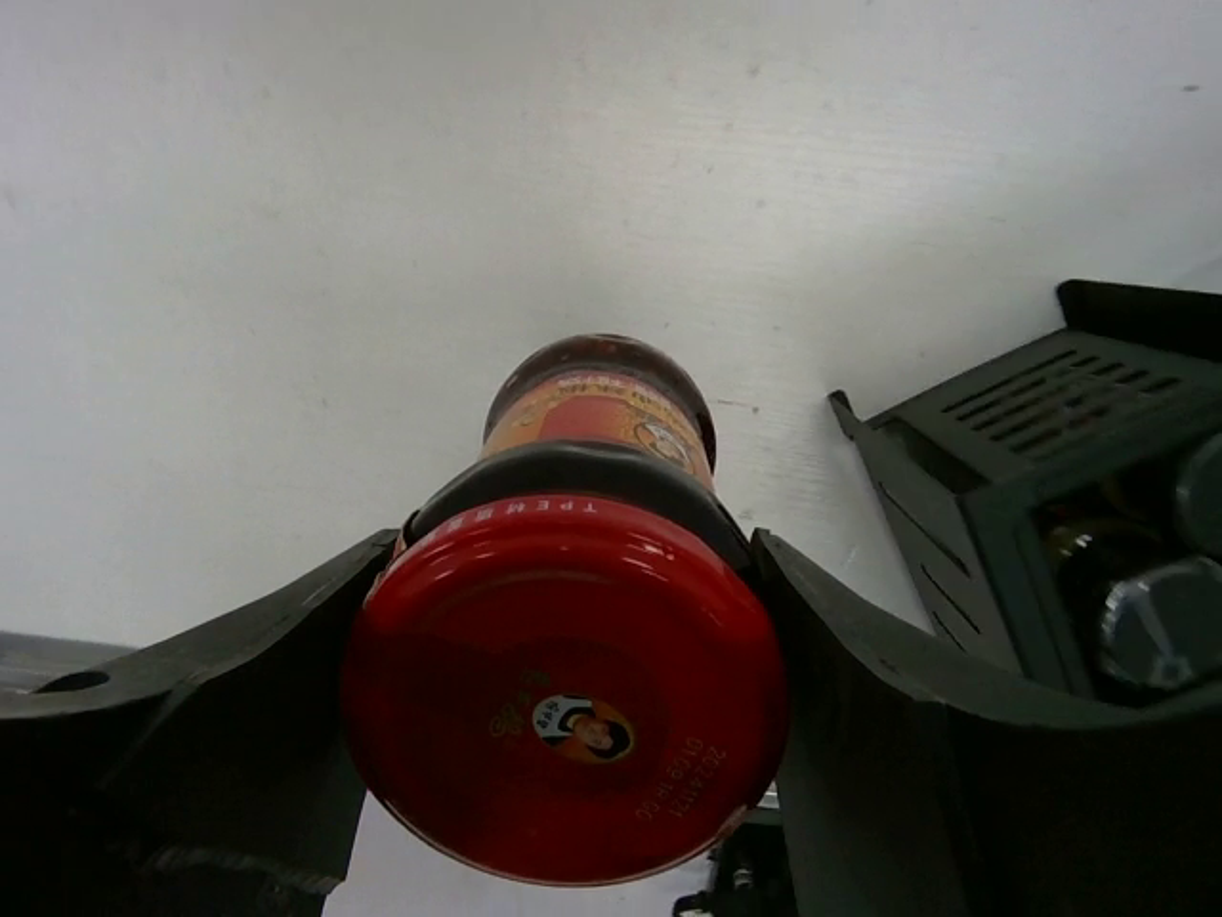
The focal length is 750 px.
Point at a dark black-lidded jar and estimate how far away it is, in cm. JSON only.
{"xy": [1156, 621], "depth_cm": 20.3}
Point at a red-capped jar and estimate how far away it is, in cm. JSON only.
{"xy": [573, 669], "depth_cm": 10.3}
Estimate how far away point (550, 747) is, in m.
0.108
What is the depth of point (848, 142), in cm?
28.9
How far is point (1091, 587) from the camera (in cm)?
20.9
